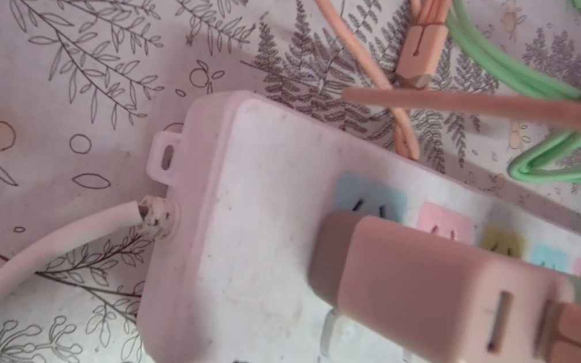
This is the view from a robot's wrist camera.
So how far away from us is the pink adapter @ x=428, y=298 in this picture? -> 9.8 cm
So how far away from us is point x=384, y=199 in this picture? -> 14.5 cm
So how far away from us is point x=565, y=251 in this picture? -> 23.3 cm
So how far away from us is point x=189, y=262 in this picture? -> 10.1 cm
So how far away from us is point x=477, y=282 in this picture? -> 9.3 cm
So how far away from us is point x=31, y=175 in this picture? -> 9.6 cm
